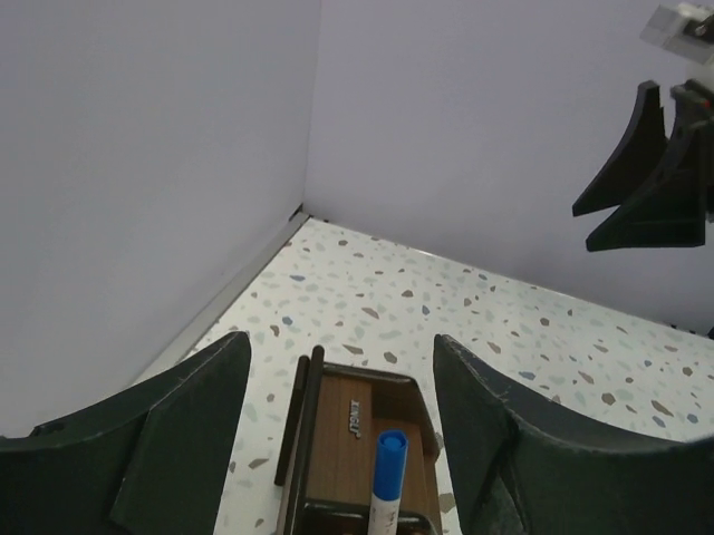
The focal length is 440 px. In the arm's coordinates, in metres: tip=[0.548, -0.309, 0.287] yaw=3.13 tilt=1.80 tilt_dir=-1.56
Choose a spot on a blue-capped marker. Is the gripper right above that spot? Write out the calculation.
Blue-capped marker: at (393, 445)
Going straight down, the gripper lands: below the picture
Gap right in the picture ≈ 0.035 m
Gap up in the picture ≈ 0.018 m
Picture right, in the arm's axes = (cos(yaw), sin(yaw)) = (cos(3.13), sin(3.13)) = (-1.000, 0.012)
Picture up, in the arm's axes = (-sin(yaw), cos(yaw)) = (-0.012, -1.000)
Move = gap right × picture right + gap up × picture up = 0.035 × (-1.000, 0.012) + 0.018 × (-0.012, -1.000) = (-0.035, -0.018) m
Goal = tip + move = (0.548, -0.309) + (-0.035, -0.018) = (0.513, -0.327) m
Distance to move = √((-0.035)² + (-0.018)²) = 0.039 m
Lined up (within 0.02 m)? 0.039 ≥ 0.02, so no
